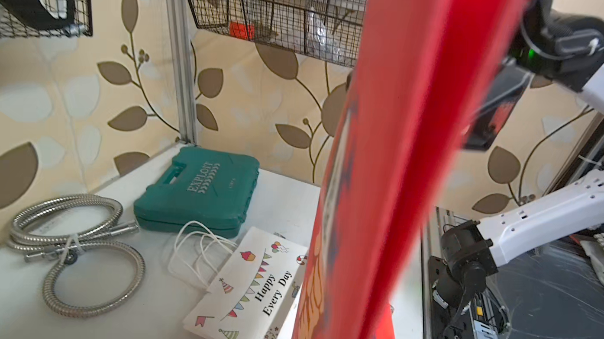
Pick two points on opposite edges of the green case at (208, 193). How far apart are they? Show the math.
Physical span ≈ 19.0 cm
Edges: (152, 184), (249, 201)
Span in the image = √((249 − 152)² + (201 − 184)²) = 98 px
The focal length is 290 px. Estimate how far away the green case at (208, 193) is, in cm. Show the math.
Distance = focal length × physical span / span in the image = 290 × 19.0 / 98 = 56.2 cm
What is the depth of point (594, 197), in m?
0.409
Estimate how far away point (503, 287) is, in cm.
60.6
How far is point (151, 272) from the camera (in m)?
0.482
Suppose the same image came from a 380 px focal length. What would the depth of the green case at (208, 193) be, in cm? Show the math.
Distance = focal length × physical span / span in the image = 380 × 19.0 / 98 = 73.7 cm
